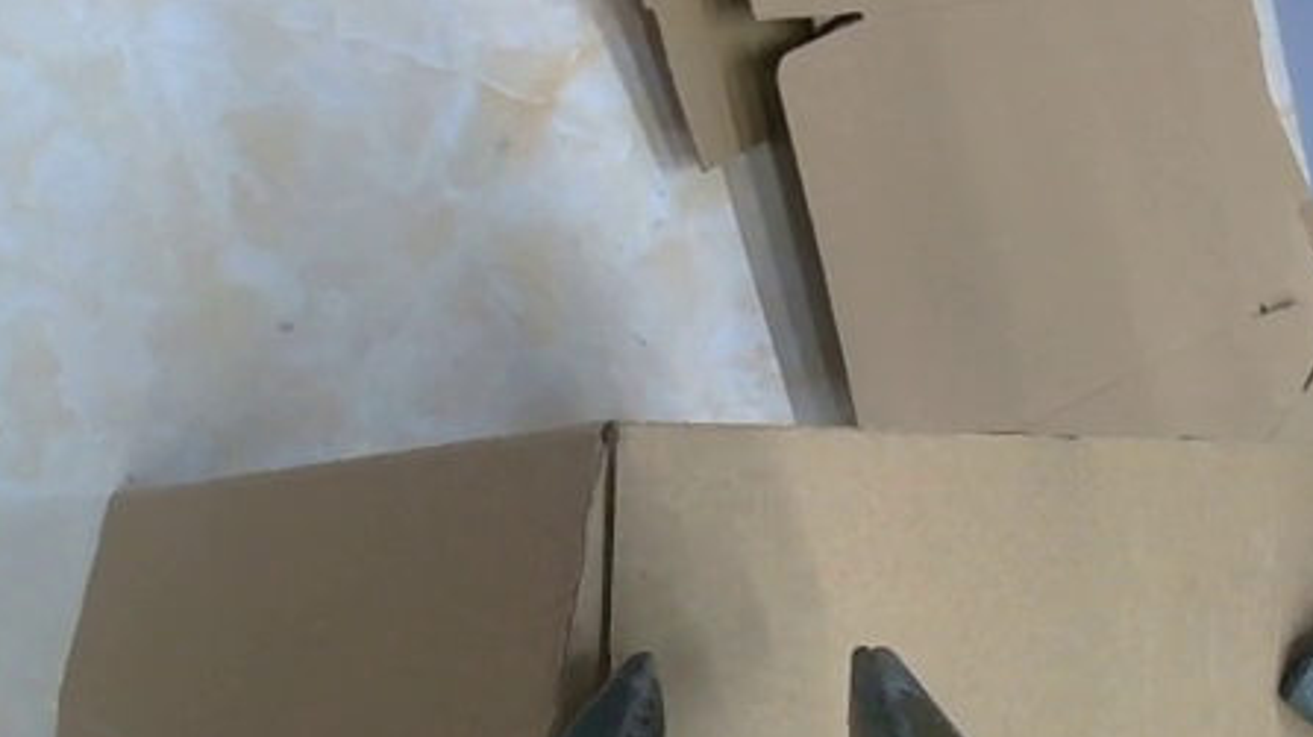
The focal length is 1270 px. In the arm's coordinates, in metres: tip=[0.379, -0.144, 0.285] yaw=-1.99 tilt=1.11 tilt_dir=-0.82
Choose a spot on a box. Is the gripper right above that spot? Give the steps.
Box: at (362, 618)
Going straight down, the gripper lands at: (697, 676)
Gap right in the picture ≈ -0.018 m
Gap up in the picture ≈ 0.008 m
Picture right, in the arm's axes = (cos(yaw), sin(yaw)) = (cos(-1.99), sin(-1.99)) = (-0.407, -0.913)
Picture up, in the arm's axes = (-sin(yaw), cos(yaw)) = (0.913, -0.407)
Move = gap right × picture right + gap up × picture up = -0.018 × (-0.407, -0.913) + 0.008 × (0.913, -0.407) = (0.015, 0.013) m
Target = tip + move = (0.379, -0.144) + (0.015, 0.013) = (0.394, -0.131) m
Distance to move = √(0.015² + 0.013²) = 0.01985 m
Lined up (within 0.02 m)? 0.01985 < 0.02, so yes
